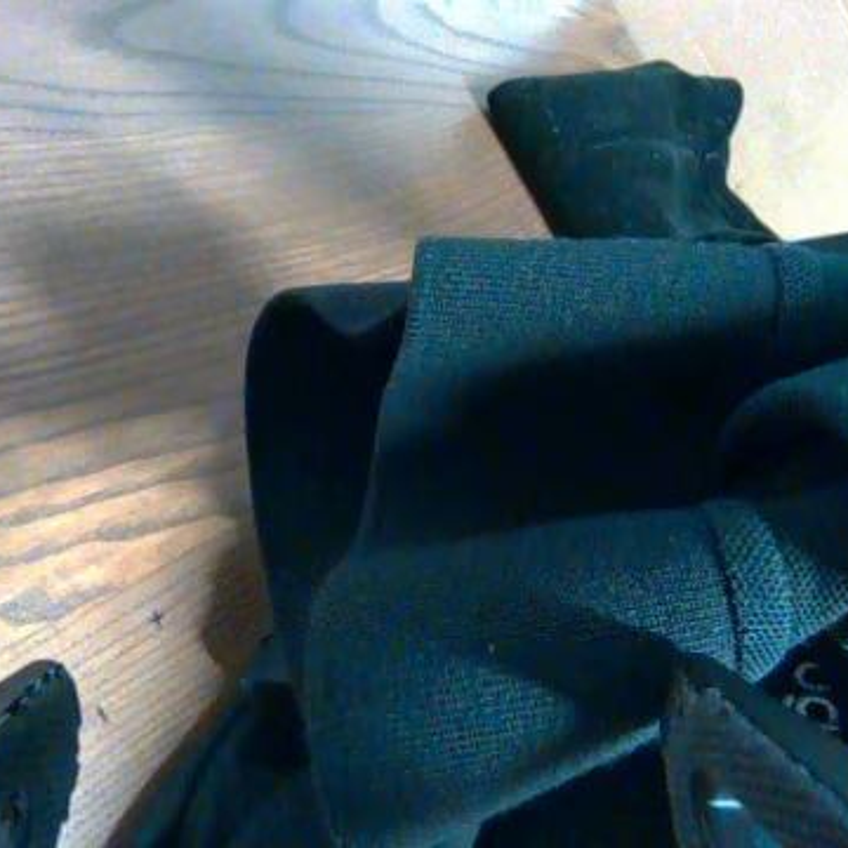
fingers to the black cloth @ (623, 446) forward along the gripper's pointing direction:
0.044 meters
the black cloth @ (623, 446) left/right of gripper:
right
